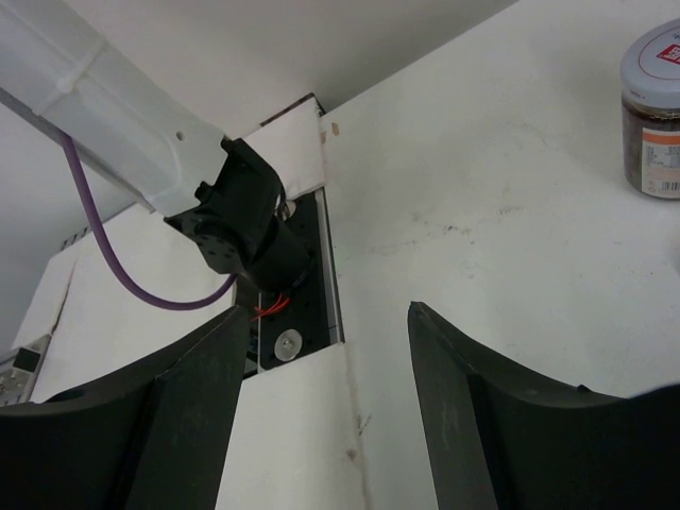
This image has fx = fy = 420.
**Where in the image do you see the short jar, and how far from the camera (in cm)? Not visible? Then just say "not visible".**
652,112, 23 cm

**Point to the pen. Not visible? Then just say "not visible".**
not visible

